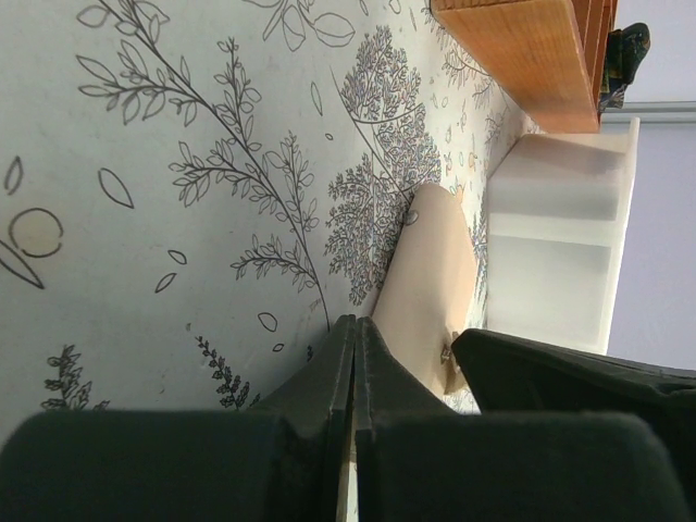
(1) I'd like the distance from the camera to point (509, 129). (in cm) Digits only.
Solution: 31.9
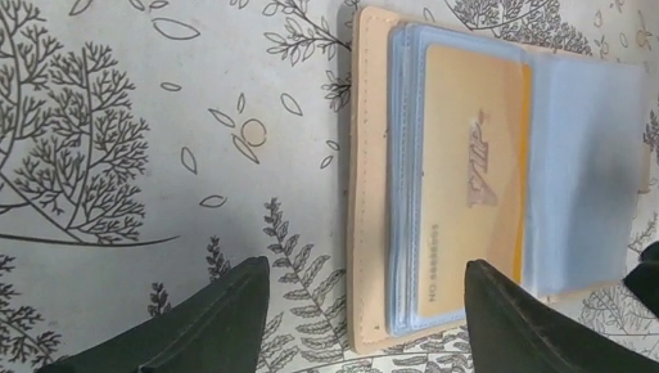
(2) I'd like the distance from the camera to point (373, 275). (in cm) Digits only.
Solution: 17.1
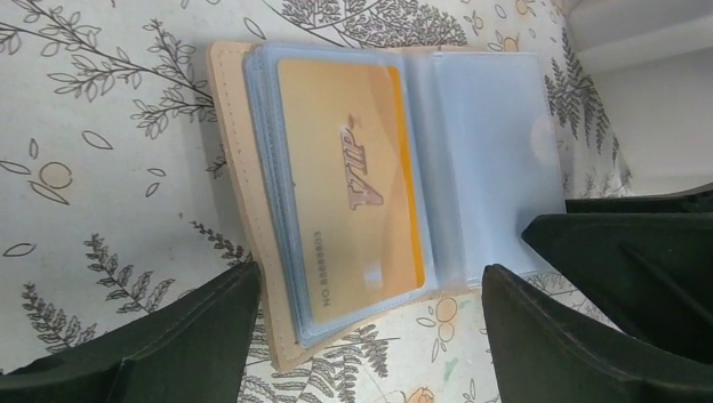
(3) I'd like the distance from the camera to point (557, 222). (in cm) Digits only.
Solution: 19.0
